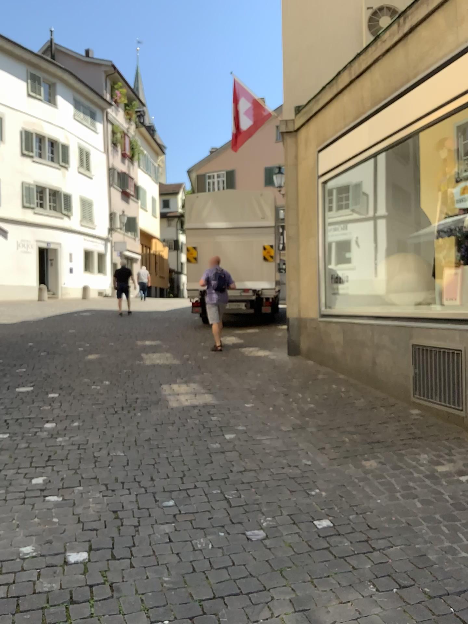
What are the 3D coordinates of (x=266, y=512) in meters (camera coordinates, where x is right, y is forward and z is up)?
(0.18, 3.11, -1.20)

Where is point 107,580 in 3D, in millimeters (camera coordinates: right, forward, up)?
(-584, 2393, -1233)

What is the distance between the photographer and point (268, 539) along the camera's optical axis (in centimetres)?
281

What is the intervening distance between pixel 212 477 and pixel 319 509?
798mm

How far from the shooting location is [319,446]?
166 inches

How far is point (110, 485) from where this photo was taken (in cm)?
344

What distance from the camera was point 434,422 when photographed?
188 inches

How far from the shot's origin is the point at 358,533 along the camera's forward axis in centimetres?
287

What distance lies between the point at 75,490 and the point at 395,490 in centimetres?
207

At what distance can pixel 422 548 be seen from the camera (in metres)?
2.73

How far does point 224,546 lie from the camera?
273 centimetres

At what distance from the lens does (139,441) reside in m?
4.32

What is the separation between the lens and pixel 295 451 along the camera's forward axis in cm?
411

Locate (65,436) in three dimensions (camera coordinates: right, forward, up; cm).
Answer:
(-142, 439, -106)
